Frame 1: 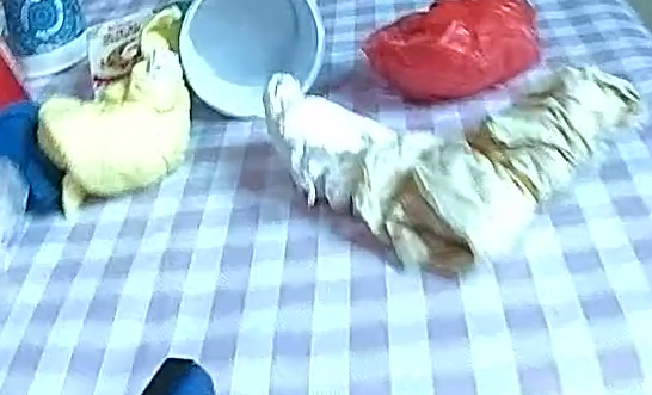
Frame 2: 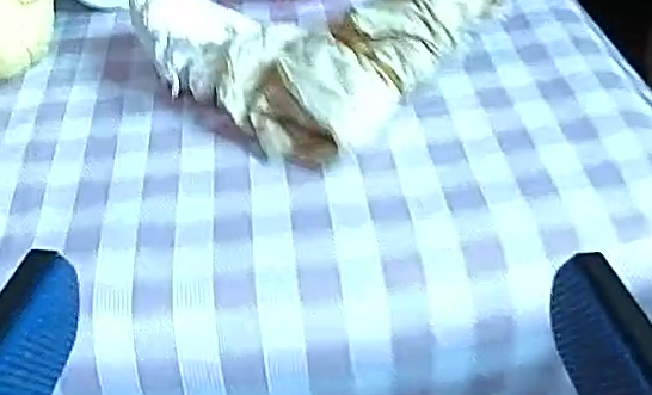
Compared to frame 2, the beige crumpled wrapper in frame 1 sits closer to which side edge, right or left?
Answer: right
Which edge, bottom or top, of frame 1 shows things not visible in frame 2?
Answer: top
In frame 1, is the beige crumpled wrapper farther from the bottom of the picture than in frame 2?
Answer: no
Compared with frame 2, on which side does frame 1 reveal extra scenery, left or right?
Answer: left
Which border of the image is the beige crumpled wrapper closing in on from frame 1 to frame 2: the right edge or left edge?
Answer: left edge
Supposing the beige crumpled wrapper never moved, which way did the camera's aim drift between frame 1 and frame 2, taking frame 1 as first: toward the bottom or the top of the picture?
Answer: the bottom
